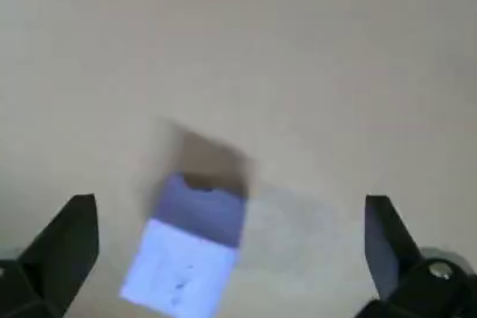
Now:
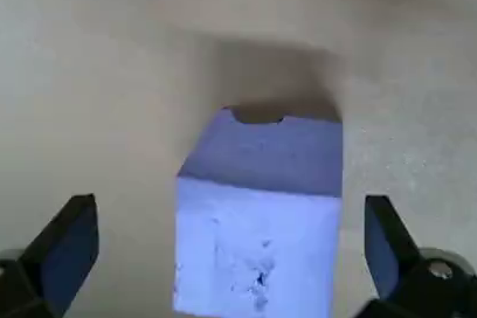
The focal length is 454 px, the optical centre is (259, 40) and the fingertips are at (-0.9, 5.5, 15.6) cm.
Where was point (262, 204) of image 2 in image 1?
[192, 243]
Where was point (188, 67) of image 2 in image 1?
[159, 142]
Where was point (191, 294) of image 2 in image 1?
[135, 287]
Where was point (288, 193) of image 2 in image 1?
[208, 240]
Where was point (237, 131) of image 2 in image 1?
[185, 193]
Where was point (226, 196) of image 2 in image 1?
[172, 235]
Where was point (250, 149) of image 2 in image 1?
[191, 206]
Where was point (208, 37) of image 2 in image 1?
[173, 124]
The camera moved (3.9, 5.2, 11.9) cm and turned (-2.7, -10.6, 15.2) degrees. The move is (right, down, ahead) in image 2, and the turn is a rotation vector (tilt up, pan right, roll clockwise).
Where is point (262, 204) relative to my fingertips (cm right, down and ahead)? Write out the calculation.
Match in image 1: (192, 243)
Lens distortion: small
With the camera's turn undone = (192, 243) rotated by (2.7, 10.6, -15.2) degrees = (328, 217)
Shift in x = 328 - 262 = 66 px
Pixels from centre = 328 - 259 = 69 px
Depth = (focal length · move right - pixels from centre · move ahead) / shift = (454 · 3.9 - 69 · 11.9) / 66 = (1770.6 - 821.1) / 66 = 949.5 / 66 = 14.4 cm
Right of the camera = (x - centre x) · depth / focal length = (262 - 259) · 14.4 / 454 = 0.1 cm
Down from the camera = (y - centre y) · depth / focal length = (204 - 40) · 14.4 / 454 = 5.2 cm
Offset = (right, down, depth) - fingertips = (0.1, 5.2, 14.4) - (-0.9, 5.5, 15.6) = (1.0, -0.3, -1.2) cm
Between the fingers? yes
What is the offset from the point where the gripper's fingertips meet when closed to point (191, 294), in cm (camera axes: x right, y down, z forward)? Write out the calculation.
Match in image 1: (135, 287)
Lens distortion: small
With the camera's turn undone = (135, 287) rotated by (2.7, 10.6, -15.2) degrees = (285, 268)
Shift in x = 285 - 191 = 94 px
Pixels from centre = 285 - 259 = 26 px
Depth = (focal length · move right - pixels from centre · move ahead) / shift = (454 · 3.9 - 26 · 11.9) / 94 = (1770.6 - 309.4) / 94 = 1461.2 / 94 = 15.5 cm
Right of the camera = (x - centre x) · depth / focal length = (191 - 259) · 15.5 / 454 = -2.3 cm
Down from the camera = (y - centre y) · depth / focal length = (294 - 40) · 15.5 / 454 = 8.7 cm
Offset = (right, down, depth) - fingertips = (-2.3, 8.7, 15.5) - (-0.9, 5.5, 15.6) = (-1.4, 3.2, -0.1) cm
Between the fingers? no
